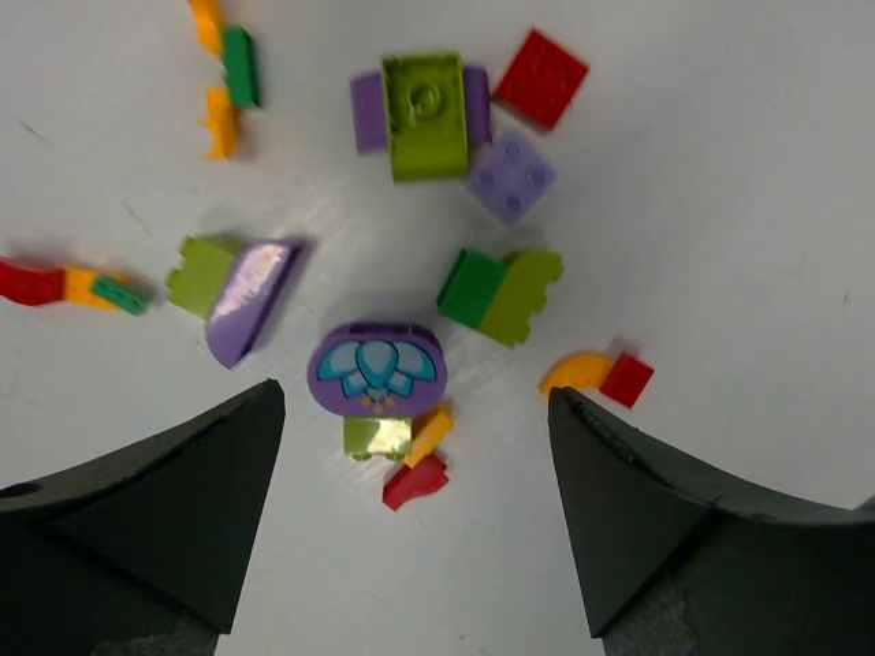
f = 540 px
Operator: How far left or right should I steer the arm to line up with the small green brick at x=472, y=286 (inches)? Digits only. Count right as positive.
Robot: +0.8
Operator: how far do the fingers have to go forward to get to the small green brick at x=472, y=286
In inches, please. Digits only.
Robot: 3.3
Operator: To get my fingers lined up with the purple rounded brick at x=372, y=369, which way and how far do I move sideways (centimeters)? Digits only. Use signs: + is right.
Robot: -2.3
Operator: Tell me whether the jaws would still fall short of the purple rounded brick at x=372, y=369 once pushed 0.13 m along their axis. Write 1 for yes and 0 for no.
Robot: 0
